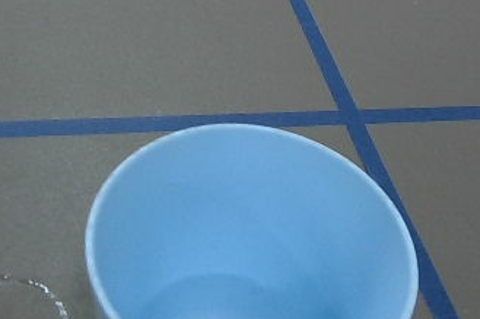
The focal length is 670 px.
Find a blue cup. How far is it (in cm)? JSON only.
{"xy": [254, 267], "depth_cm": 21.2}
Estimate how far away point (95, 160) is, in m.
0.282
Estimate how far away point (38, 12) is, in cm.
35.7
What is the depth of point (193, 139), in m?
0.181
